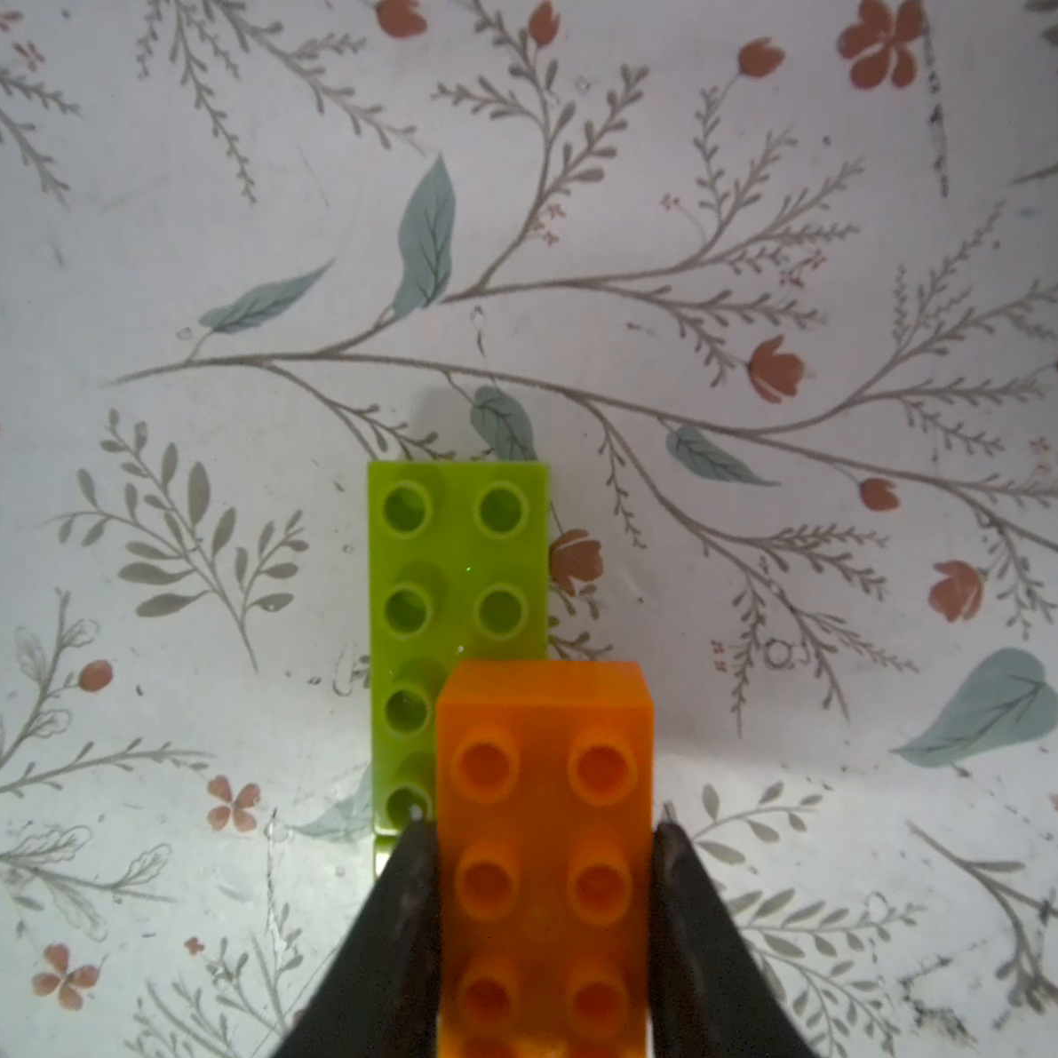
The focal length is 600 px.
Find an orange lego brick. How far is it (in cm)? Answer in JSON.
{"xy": [543, 779], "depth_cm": 8.3}
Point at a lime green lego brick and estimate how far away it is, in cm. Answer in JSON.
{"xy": [459, 575], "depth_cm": 10.1}
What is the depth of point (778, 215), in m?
0.118
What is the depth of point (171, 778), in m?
0.129
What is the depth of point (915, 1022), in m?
0.130
